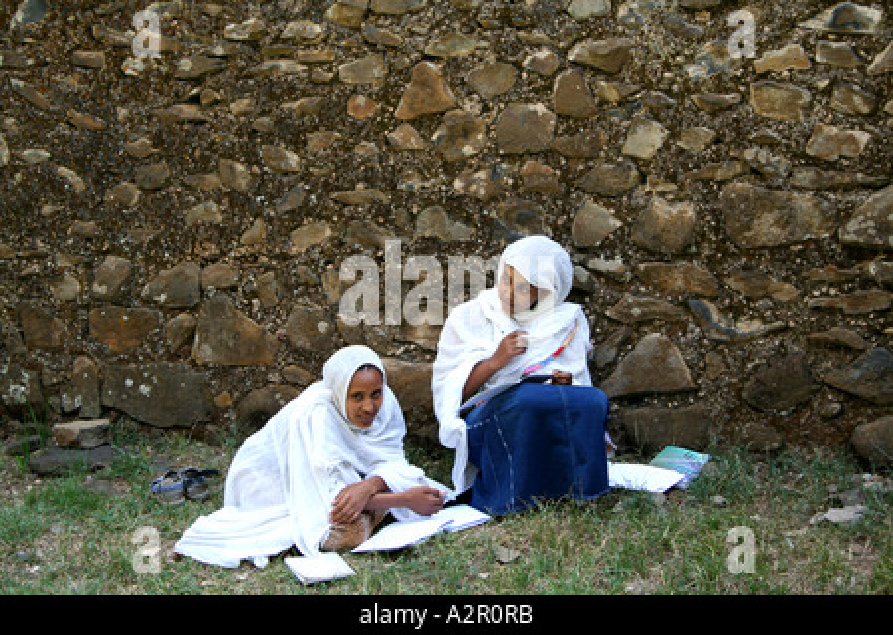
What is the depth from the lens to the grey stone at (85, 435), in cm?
430.1
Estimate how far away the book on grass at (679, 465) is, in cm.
381.1
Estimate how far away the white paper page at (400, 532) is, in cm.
328.9
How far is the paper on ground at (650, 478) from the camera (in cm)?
362.3
